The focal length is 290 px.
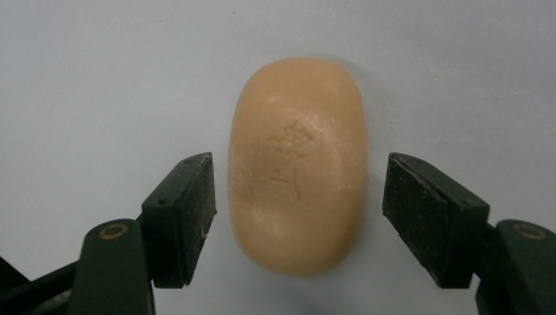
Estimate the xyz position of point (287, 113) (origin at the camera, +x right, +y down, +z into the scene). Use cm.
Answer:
(0.4, -1.7, 10.9)

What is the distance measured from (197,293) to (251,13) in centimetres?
14.5

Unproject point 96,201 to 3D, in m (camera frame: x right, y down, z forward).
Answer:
(-0.104, 0.025, 0.163)

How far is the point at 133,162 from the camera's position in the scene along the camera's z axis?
0.16 meters

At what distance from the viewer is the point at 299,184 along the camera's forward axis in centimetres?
10.7

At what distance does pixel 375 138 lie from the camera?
12.6cm

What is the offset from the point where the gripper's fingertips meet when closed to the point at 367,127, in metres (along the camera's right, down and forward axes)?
(0.031, -0.020, 0.014)

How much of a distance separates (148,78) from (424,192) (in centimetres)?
14.5

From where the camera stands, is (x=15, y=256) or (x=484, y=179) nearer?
(x=484, y=179)

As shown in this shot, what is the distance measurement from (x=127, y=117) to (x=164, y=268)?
0.381 ft

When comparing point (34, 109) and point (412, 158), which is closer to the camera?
point (412, 158)

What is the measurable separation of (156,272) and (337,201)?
64 mm

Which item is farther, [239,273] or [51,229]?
[51,229]

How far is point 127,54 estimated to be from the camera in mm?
159

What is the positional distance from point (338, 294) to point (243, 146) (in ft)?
0.26

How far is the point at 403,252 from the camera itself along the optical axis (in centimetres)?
12.3

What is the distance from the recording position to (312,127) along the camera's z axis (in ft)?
0.35

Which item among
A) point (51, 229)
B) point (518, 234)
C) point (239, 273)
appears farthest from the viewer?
point (51, 229)

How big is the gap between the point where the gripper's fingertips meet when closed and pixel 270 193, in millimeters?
14

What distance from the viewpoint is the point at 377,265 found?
0.410 ft

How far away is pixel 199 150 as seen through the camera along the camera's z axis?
14.7cm

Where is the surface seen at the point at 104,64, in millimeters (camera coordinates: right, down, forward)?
(-100, -53, 163)

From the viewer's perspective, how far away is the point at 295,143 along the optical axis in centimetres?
10.8

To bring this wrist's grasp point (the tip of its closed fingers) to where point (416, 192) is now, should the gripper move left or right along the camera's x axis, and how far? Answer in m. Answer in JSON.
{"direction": "right", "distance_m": 0.030}

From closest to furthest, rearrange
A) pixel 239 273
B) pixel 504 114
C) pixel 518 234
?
pixel 518 234
pixel 504 114
pixel 239 273

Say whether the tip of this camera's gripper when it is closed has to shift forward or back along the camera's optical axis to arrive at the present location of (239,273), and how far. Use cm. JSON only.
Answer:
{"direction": "forward", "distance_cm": 2.9}

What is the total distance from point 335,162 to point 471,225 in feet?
0.16
